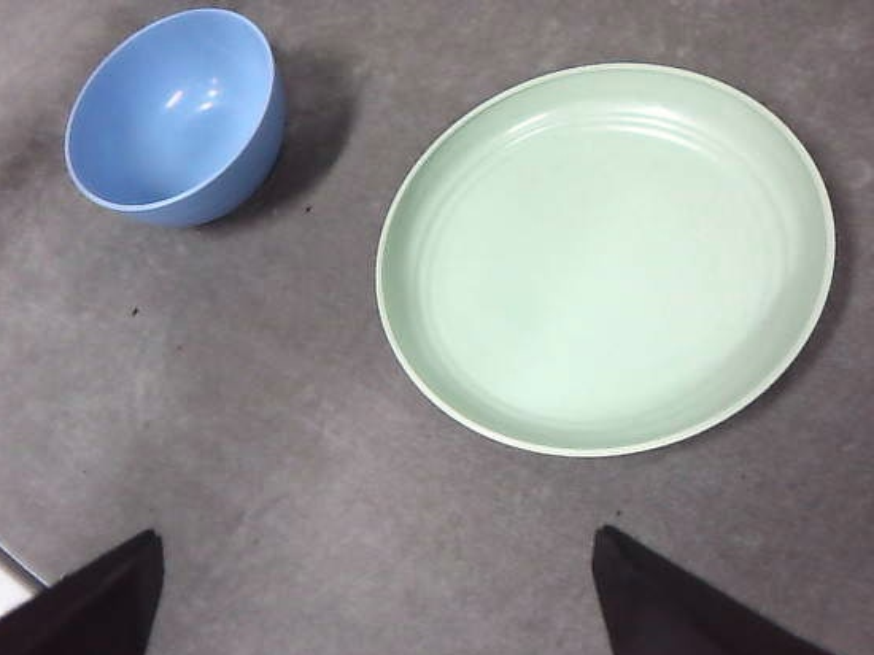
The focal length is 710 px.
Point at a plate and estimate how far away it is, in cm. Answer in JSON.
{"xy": [604, 256], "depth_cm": 34.8}
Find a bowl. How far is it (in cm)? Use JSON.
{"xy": [177, 116], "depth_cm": 46.2}
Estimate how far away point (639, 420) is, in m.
0.310
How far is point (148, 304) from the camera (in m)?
0.434
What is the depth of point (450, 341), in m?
0.354
